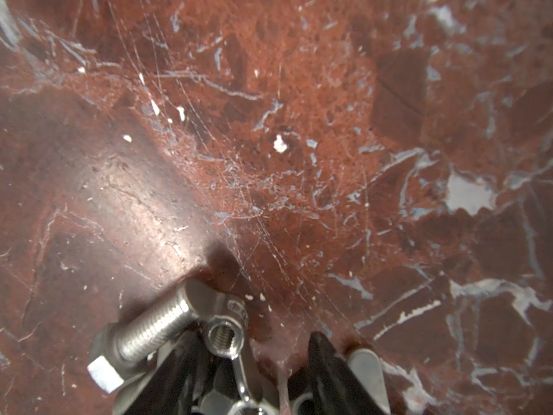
For this image, determine the depth of the spot at pixel (244, 112). A rough figure will do. -> About 4 inches.
Judge whether the spot at pixel (474, 122) lies more than 1.9 inches away from the camera. Answer yes or no. -> Yes.
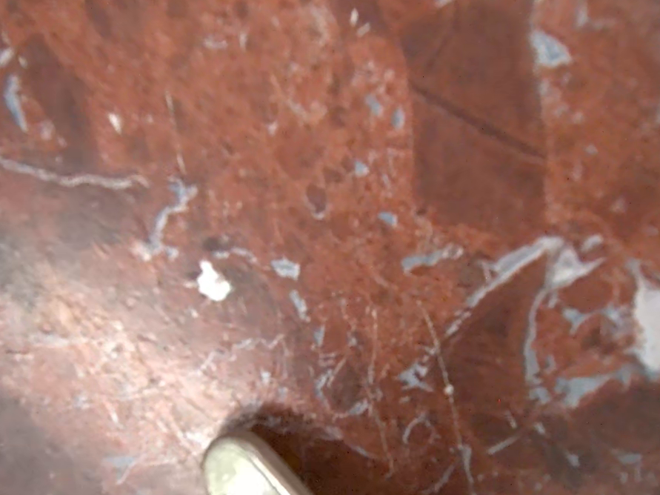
For this image, determine the depth of the spot at pixel (44, 91). A rough figure will do. -> About 3 inches.
Judge whether the spot at pixel (54, 84) lies more than 6 inches away from the camera. Answer yes or no. -> No.
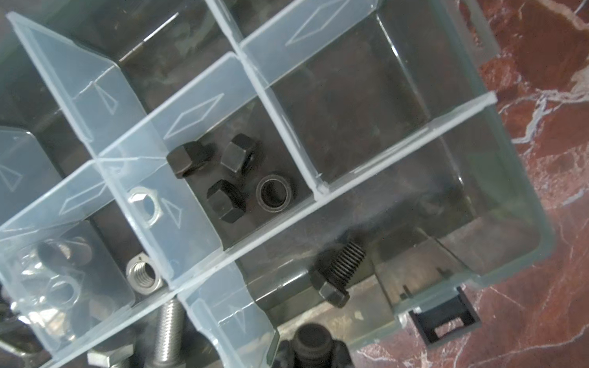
For this image, determine the depth of the spot at pixel (144, 37). A rough figure will do. -> About 7 inches.
Judge whether the spot at pixel (263, 367) lies more than 13 inches away from the camera. Answer yes or no. -> No.
